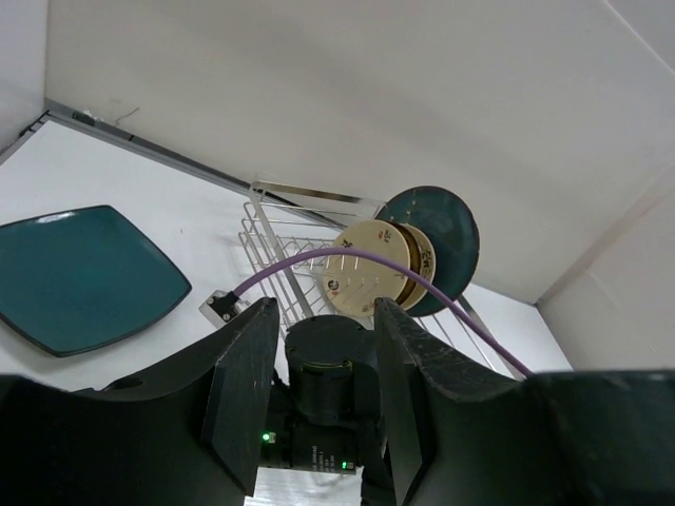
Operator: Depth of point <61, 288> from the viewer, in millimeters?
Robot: approximately 422 millimeters
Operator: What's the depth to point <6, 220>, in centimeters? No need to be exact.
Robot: approximately 46 centimeters
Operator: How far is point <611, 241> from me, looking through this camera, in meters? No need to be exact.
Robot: approximately 0.97 meters
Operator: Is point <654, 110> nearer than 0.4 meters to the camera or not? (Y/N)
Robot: N
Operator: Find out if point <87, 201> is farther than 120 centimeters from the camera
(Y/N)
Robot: N
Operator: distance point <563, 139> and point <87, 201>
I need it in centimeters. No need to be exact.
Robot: approximately 83 centimeters
